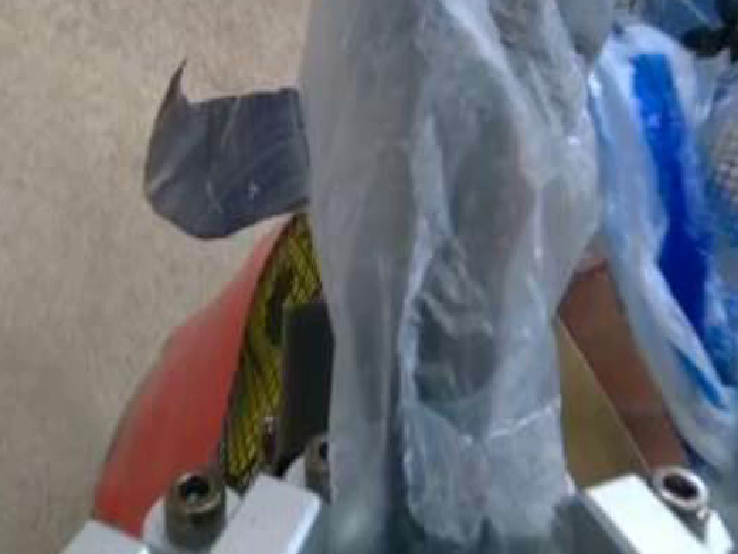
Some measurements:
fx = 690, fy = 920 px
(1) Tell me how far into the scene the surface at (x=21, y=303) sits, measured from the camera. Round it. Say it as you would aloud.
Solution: forty-four centimetres
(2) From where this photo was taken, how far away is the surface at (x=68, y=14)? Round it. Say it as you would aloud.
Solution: fifty-five centimetres
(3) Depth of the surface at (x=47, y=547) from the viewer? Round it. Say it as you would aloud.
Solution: forty centimetres
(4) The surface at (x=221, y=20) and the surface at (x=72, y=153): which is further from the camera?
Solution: the surface at (x=221, y=20)
